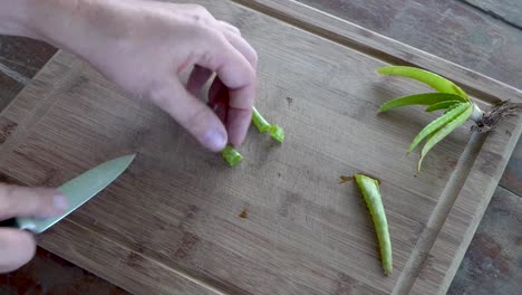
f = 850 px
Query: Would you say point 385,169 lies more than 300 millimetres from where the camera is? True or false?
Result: true
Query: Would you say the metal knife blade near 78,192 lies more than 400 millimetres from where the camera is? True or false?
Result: true
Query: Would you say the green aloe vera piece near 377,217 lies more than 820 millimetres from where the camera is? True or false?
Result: false
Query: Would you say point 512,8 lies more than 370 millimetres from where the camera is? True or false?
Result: true
